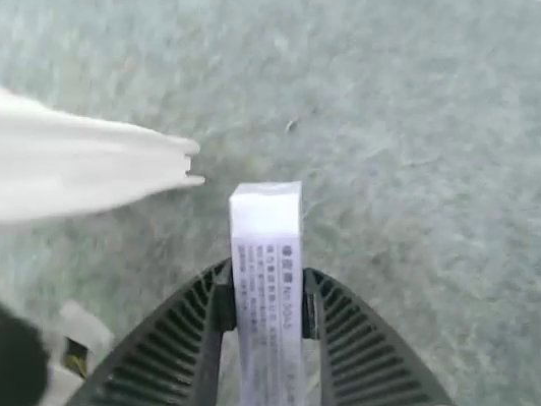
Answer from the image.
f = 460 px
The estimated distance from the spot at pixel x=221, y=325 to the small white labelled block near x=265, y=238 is 1.0 inches.
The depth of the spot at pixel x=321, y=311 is 4.3 inches.
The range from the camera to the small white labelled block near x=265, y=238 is 4.4 inches.
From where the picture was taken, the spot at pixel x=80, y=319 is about 8.8 inches away.
